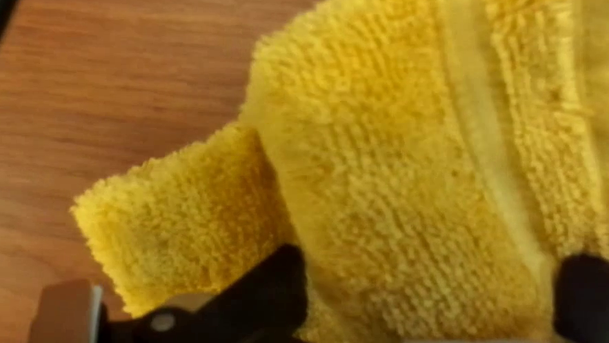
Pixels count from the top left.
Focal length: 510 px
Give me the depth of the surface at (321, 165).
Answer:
12.1 centimeters.
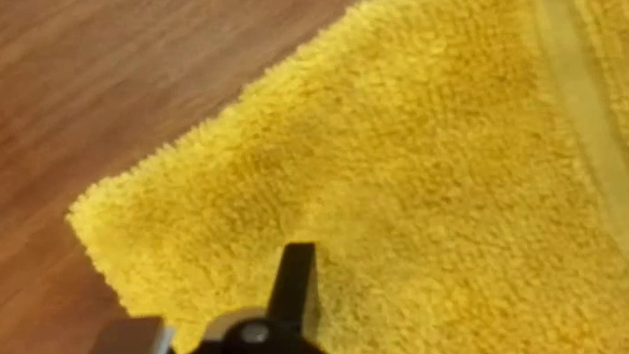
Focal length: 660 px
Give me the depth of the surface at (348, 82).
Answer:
16.4 centimeters.
